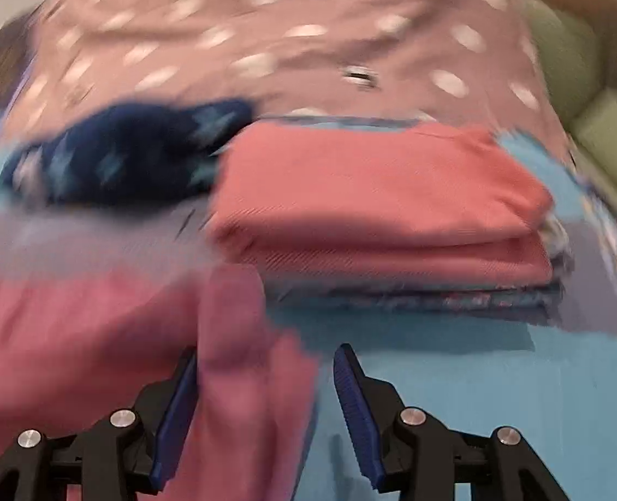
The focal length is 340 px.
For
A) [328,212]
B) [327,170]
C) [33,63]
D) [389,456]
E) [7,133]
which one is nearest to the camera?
[389,456]

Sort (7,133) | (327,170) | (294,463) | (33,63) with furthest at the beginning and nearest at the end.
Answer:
(33,63)
(7,133)
(327,170)
(294,463)

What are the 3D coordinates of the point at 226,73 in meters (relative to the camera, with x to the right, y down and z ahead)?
(-0.140, -0.323, 0.538)

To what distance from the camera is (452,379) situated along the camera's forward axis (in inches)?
6.15

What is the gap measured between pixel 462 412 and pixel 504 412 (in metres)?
0.029

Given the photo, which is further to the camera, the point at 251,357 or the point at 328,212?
the point at 328,212

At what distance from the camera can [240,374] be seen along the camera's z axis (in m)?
0.118

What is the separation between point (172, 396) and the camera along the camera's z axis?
80mm

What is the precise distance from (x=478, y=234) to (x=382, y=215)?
0.173ft

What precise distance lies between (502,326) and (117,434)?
208 millimetres

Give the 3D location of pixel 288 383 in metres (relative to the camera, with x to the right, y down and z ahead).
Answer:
(-0.008, 0.054, 0.129)

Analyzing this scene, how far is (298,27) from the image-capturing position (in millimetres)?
635

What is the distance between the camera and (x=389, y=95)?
0.562 meters

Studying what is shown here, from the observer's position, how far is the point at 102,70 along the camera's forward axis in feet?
2.026

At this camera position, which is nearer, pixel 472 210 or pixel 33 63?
pixel 472 210

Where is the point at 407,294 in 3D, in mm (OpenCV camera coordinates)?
(54, 23, 177)

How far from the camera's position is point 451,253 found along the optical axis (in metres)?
0.156

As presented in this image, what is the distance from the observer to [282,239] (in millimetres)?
144

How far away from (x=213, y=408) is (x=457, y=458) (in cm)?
8.5

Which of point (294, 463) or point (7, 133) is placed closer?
point (294, 463)

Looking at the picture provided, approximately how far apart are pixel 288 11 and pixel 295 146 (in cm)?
69.4

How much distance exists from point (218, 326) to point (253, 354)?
0.017 m

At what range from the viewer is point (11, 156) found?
311 mm
